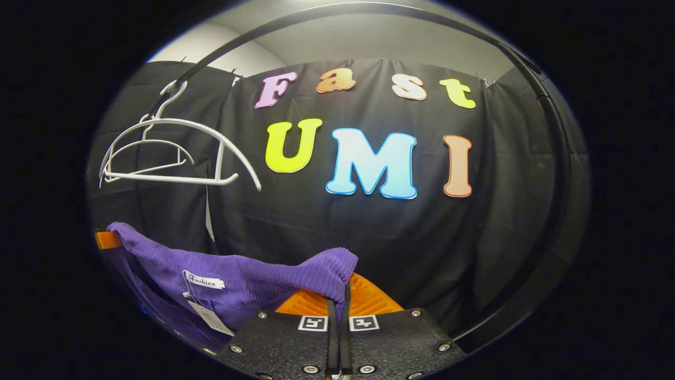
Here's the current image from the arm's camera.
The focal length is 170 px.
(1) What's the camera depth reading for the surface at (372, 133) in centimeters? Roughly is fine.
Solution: 68 centimetres
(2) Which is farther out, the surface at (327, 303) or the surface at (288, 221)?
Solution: The surface at (288, 221)
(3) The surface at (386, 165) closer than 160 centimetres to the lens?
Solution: Yes
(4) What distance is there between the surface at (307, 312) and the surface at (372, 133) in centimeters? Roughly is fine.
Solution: 73 centimetres
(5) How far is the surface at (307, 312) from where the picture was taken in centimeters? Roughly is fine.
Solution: 8 centimetres
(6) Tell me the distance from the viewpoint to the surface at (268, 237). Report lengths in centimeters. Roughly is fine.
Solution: 76 centimetres
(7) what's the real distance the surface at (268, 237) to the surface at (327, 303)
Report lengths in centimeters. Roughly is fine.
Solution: 77 centimetres
